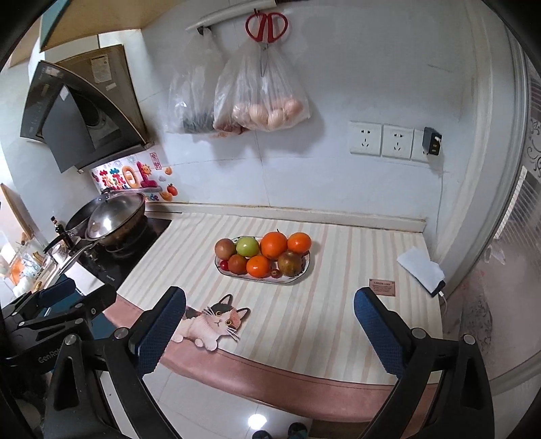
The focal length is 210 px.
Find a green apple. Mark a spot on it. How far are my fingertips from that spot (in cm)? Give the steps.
Where the fingertips would meet: at (270, 287), depth ≈ 12.9 cm
Green apple: at (247, 244), depth ≈ 54.3 cm
Ahead = object depth - fingertip depth = 54.3 - 12.9 = 41.4 cm
Right of the fingertips ≈ -5.8 cm
Down from the fingertips ≈ 0.3 cm
Total distance = √(ahead² + right² + down²) = √(41.4² + (-5.8)² + 0.3²) = 41.8 cm
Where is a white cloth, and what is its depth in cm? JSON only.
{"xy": [427, 272], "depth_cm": 44.4}
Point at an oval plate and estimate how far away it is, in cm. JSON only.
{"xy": [284, 279], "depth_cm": 52.6}
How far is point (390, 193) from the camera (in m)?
0.544
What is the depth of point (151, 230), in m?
0.823
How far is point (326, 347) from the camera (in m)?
0.384
